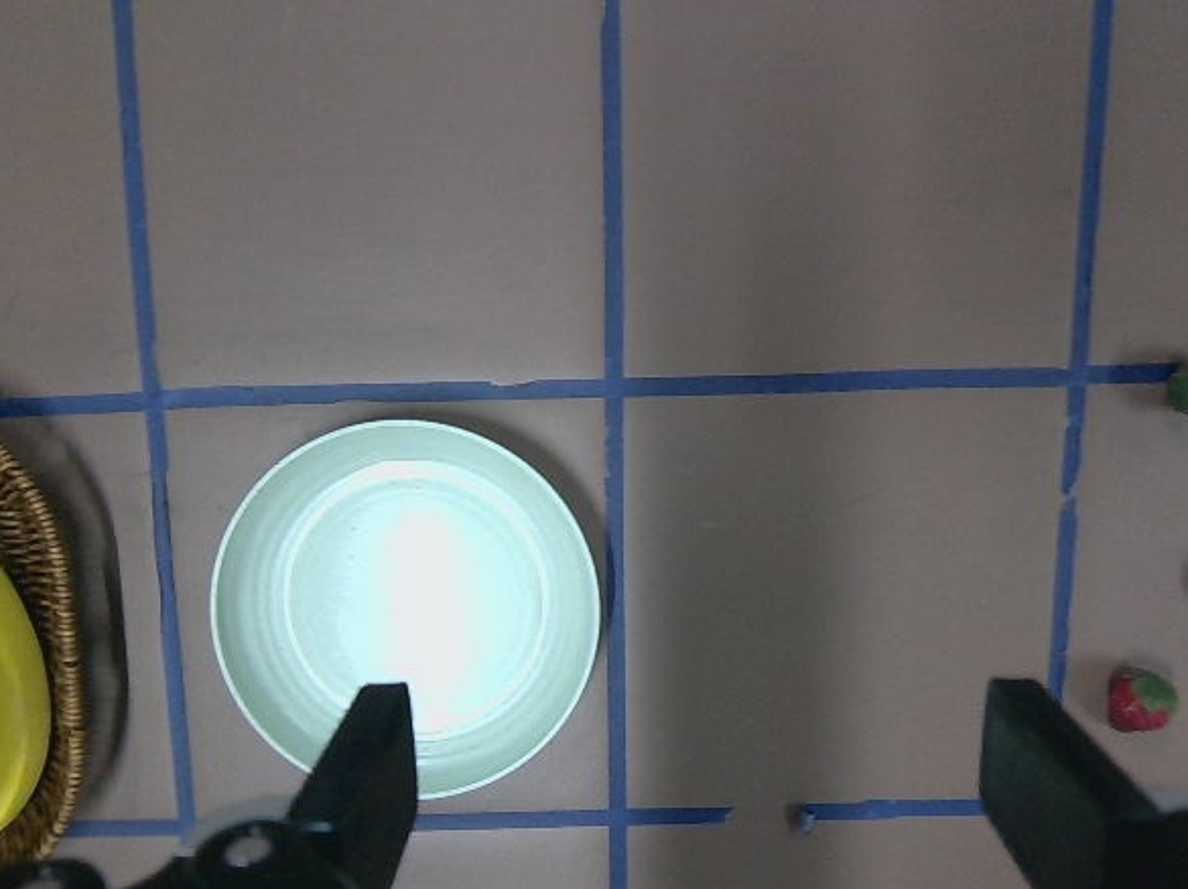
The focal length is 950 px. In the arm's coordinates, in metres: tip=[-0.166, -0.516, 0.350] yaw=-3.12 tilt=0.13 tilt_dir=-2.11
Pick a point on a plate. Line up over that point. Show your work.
Plate: pixel (405, 553)
Going straight down, the gripper lands at: (622, 491)
Error right in the image: about -0.115 m
Error up in the image: about -0.030 m
Image right, in the arm's axes = (cos(yaw), sin(yaw)) = (cos(-3.12), sin(-3.12)) = (-1.000, -0.022)
Image up, in the arm's axes = (-sin(yaw), cos(yaw)) = (0.022, -1.000)
Move = error right * image right + error up * image up = -0.115 * (-1.000, -0.022) + (-0.030) * (0.022, -1.000) = (0.114, 0.033) m
Goal = tip + move = (-0.166, -0.516) + (0.114, 0.033) = (-0.052, -0.483) m
Distance to move = sqrt(0.114^2 + 0.033^2) = 0.119 m
Lined up before moving (within 0.02 m)? 0.119 >= 0.02, so no
